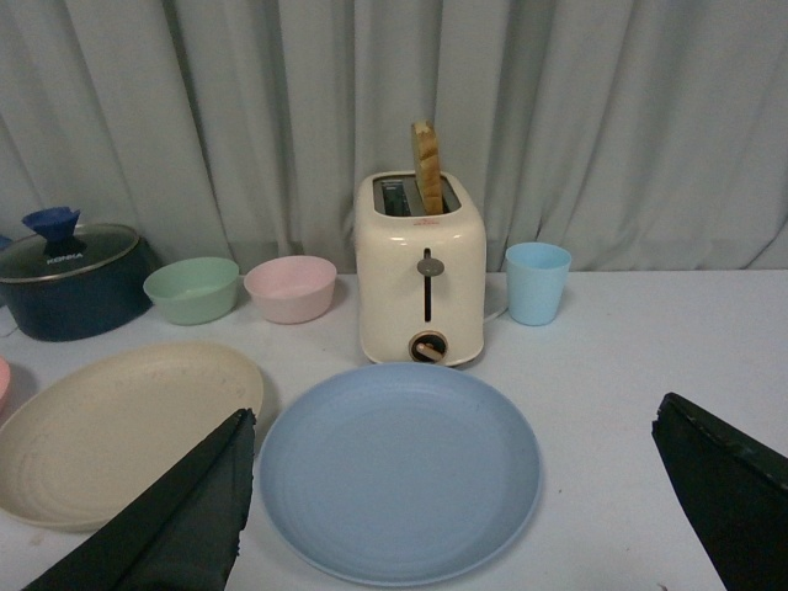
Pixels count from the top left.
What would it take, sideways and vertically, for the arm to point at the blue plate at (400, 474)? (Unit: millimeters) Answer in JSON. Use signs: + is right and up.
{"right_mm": -4, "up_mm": -256}
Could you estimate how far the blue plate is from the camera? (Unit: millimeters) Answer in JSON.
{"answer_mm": 403}
